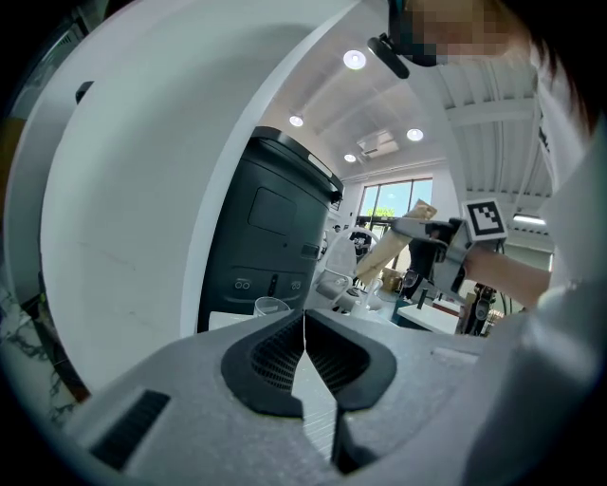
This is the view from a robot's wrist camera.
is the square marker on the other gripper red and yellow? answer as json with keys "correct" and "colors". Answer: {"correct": false, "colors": ["black", "white"]}
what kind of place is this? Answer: it looks like a bright indoor room with white walls, ceiling lights and a big window.
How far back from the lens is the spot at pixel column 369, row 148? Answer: That's 4.28 metres.
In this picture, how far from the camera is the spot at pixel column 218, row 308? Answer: Close to 0.40 metres.
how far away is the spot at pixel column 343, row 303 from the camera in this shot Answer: 0.98 metres.
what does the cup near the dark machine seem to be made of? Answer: it looks like clear plastic or glass.
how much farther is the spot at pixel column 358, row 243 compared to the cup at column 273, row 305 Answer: Roughly 2.69 metres.
